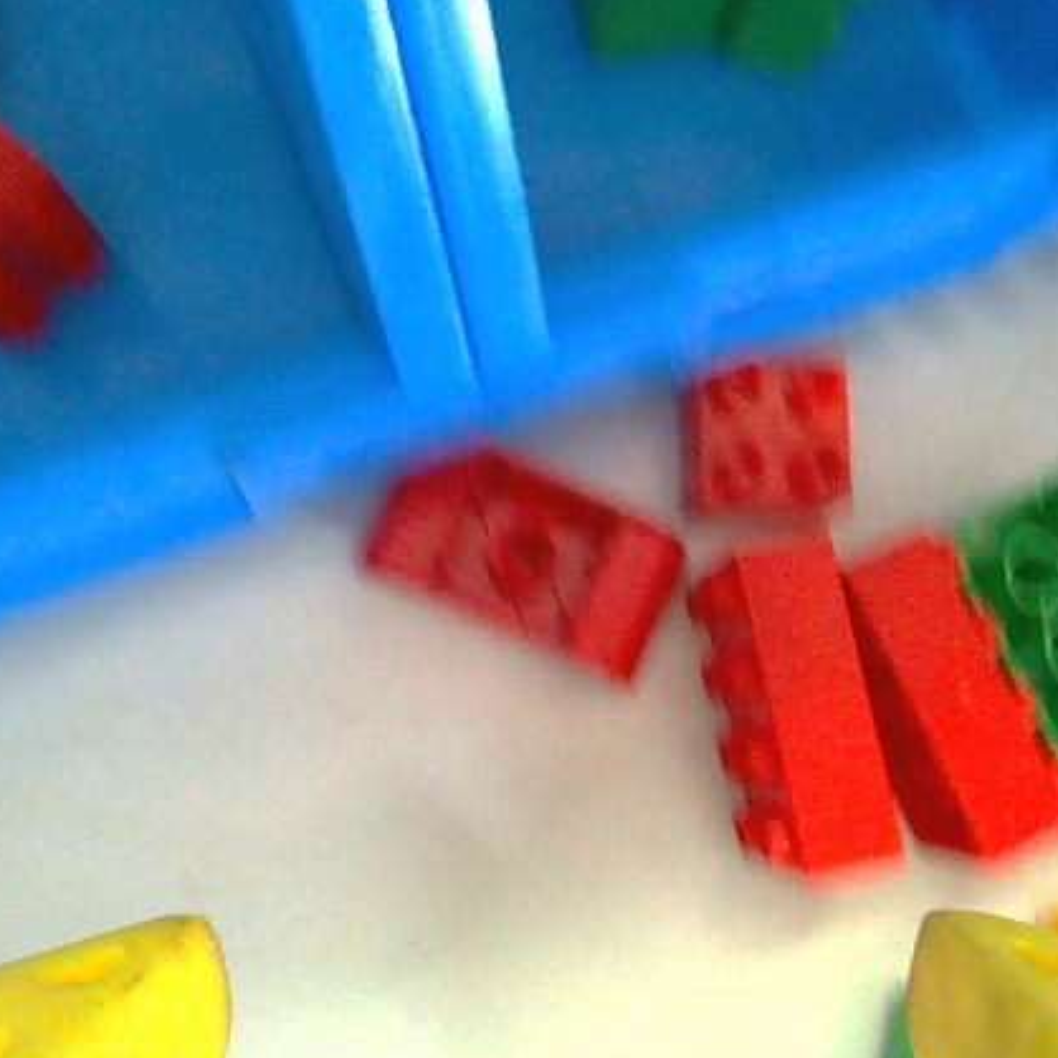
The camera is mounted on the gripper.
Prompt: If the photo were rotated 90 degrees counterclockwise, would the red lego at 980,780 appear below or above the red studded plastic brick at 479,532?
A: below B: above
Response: B

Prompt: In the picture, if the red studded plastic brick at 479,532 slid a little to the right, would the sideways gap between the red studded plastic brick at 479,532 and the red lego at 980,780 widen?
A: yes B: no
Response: B

